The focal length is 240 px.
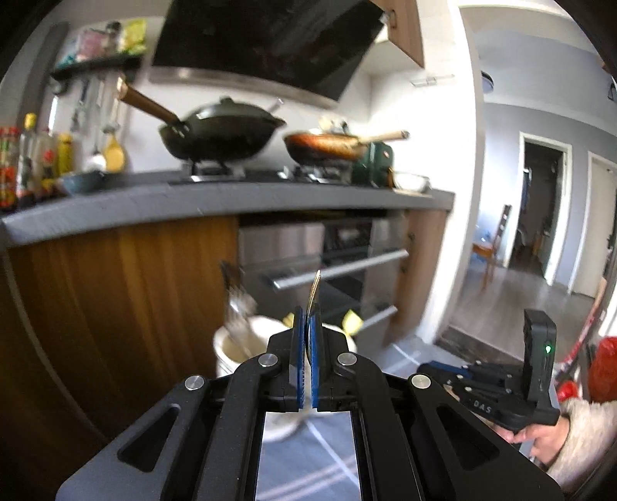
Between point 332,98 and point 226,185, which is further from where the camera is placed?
point 332,98

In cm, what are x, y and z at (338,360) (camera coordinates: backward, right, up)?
(-7.9, 1.1, -3.8)

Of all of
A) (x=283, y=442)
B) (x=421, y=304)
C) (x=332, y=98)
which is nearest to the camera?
(x=283, y=442)

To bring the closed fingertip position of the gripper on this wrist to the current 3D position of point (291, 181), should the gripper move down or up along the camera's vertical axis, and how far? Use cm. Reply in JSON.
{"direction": "up", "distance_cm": 18.8}

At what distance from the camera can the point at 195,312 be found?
1.335 ft

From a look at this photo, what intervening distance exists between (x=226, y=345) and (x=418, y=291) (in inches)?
40.17

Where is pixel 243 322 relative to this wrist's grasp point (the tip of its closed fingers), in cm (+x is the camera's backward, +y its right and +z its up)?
(-12.1, -7.2, -4.1)

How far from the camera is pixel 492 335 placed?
3.979ft

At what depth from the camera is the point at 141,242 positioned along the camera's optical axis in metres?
0.311

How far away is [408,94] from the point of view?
1.033 meters

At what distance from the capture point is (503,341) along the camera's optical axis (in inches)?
44.50

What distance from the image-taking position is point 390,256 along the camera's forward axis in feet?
2.261

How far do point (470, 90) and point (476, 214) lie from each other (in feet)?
2.218

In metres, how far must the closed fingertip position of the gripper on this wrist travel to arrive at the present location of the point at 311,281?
0.377

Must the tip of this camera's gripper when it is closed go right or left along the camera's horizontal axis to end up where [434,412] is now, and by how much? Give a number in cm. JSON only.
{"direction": "right", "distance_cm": 3.6}

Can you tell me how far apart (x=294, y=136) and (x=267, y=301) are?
559mm

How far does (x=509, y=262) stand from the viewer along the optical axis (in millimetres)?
2763

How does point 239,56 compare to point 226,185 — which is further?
point 239,56

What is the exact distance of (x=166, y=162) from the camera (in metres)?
0.728

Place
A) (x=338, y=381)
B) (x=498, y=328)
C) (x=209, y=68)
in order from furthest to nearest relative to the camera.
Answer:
(x=498, y=328) > (x=209, y=68) > (x=338, y=381)

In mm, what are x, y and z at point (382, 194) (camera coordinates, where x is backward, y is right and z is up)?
(-601, 197, 162)

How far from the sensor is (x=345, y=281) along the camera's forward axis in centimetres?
65.8

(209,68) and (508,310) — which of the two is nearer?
(209,68)

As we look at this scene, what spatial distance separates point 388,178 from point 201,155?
96.0 centimetres

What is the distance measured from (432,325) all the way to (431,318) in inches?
1.79

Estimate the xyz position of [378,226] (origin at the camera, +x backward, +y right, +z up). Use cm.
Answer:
(-67.8, 20.6, 8.5)

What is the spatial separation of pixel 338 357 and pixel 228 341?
0.601 ft
